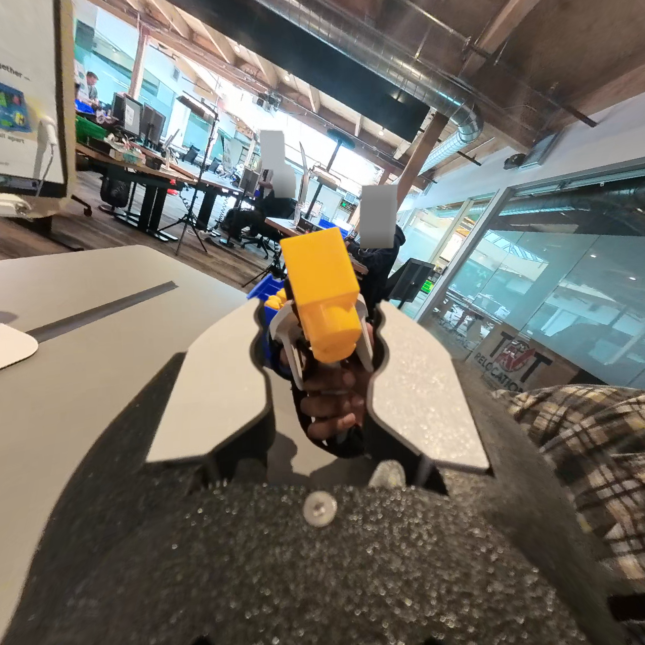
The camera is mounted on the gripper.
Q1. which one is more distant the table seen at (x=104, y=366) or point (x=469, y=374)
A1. The table seen at (x=104, y=366).

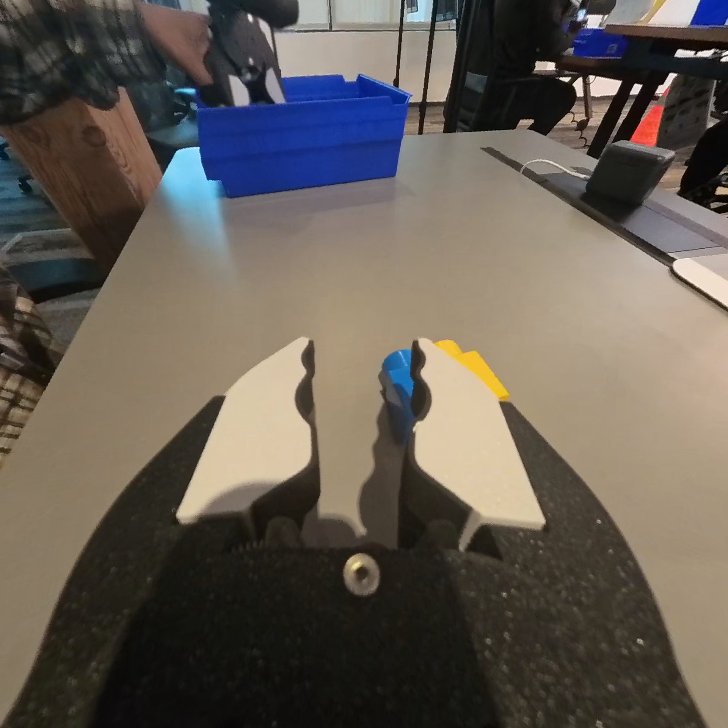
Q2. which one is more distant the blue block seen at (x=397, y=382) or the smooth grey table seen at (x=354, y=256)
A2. The smooth grey table.

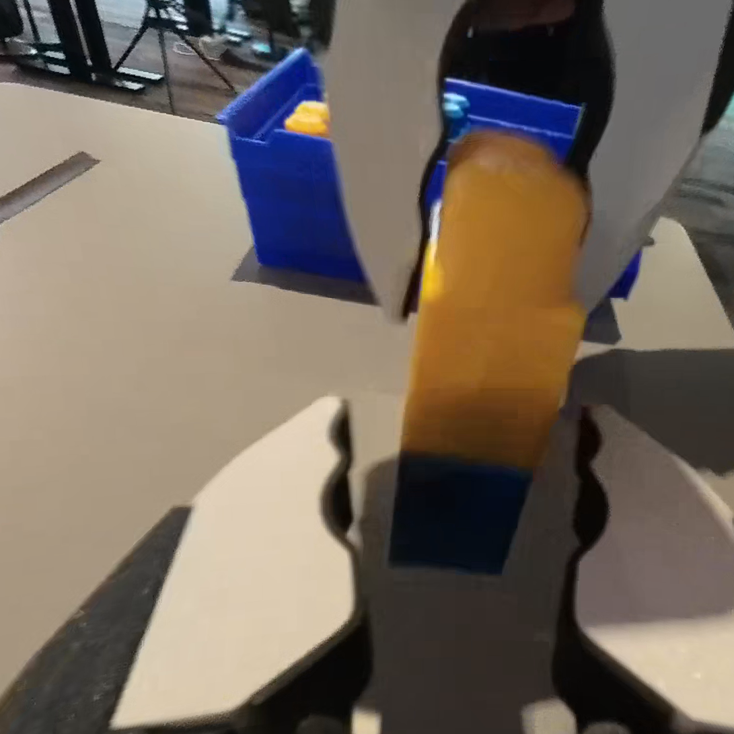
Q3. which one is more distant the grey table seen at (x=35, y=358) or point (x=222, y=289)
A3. Point (x=222, y=289).

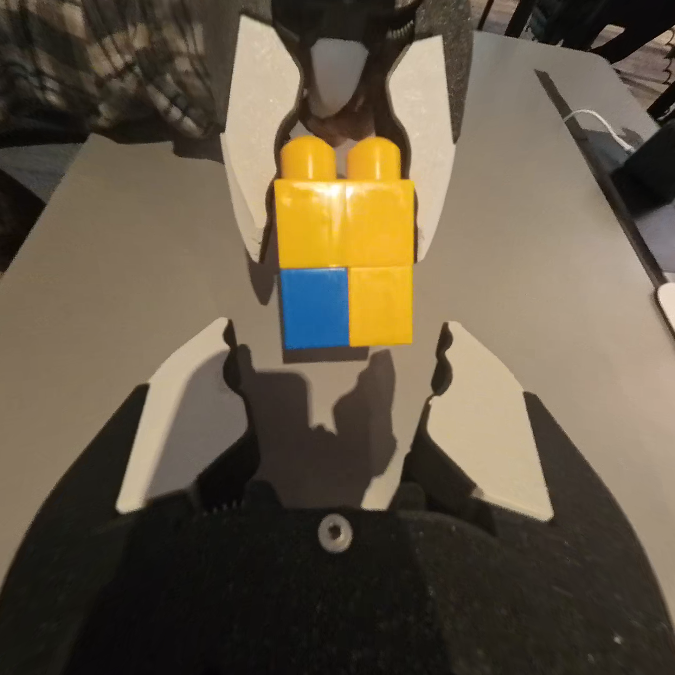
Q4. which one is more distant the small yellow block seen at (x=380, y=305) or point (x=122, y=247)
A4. Point (x=122, y=247).

